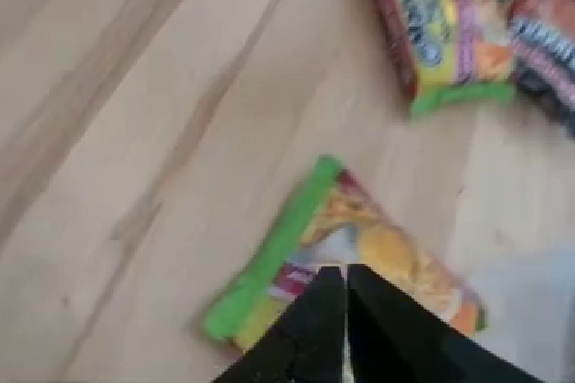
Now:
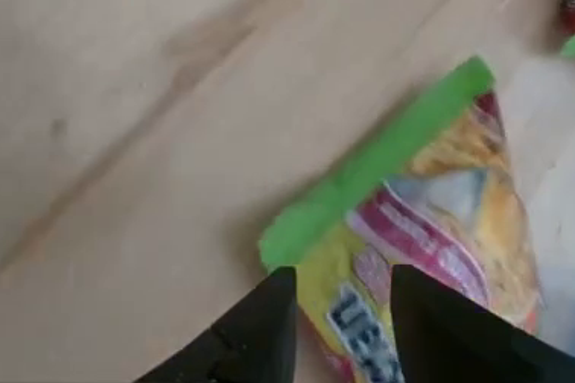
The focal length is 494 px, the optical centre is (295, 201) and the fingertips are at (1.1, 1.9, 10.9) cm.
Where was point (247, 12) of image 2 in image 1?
[154, 196]
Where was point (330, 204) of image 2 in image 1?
[252, 285]
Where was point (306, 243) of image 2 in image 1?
[242, 316]
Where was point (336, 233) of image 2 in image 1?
[263, 302]
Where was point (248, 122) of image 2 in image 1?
[178, 257]
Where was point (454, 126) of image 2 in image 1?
[323, 203]
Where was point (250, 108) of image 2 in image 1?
[176, 249]
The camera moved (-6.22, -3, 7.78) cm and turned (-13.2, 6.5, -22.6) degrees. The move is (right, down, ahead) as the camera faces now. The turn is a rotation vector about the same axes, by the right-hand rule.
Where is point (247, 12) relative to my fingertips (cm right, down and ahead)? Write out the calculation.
Same point in image 1: (154, 196)
Lens distortion: small
With the camera's turn undone = (154, 196) rotated by (13.2, -6.5, 22.6) degrees = (122, 9)
Shift in x = 122 - 247 = -125 px
Pixels from centre = 122 - 295 = -173 px
Depth = (focal length × move right - pixels from centre × move ahead) / shift = (494 × (-6.22) - (-173) × 7.78) / (-125) = (-3072.68 - (-1345.94)) / (-125) = -1726.74 / (-125) = 13.8 cm
Right of the camera = (x - centre x) × depth / focal length = (247 - 295) × 13.8 / 494 = -1.3 cm
Down from the camera = (y - centre y) × depth / focal length = (12 - 201) × 13.8 / 494 = -5.3 cm
From the fingertips = (right, down, depth) - fingertips = (-1.3, -5.3, 13.8) - (1.1, 1.9, 10.9) = (-2.4, -7.2, 2.9) cm
Would the fingertips close on that exact spot? no
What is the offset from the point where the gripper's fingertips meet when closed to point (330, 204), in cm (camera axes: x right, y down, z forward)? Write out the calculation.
Same point in image 1: (252, 285)
Lens distortion: small
With the camera's turn undone = (252, 285) rotated by (13.2, -6.5, 22.6) degrees = (189, 139)
Shift in x = 189 - 330 = -141 px
Pixels from centre = 189 - 295 = -106 px
Depth = (focal length × move right - pixels from centre × move ahead) / shift = (494 × (-6.22) - (-106) × 7.78) / (-141) = (-3072.68 - (-824.68)) / (-141) = -2248 / (-141) = 15.9 cm
Right of the camera = (x - centre x) × depth / focal length = (330 - 295) × 15.9 / 494 = 1.1 cm
Down from the camera = (y - centre y) × depth / focal length = (204 - 201) × 15.9 / 494 = 0.1 cm
From the fingertips = (right, down, depth) - fingertips = (1.1, 0.1, 15.9) - (1.1, 1.9, 10.9) = (0.0, -1.8, 5.0) cm
Would the fingertips close on that exact spot? no
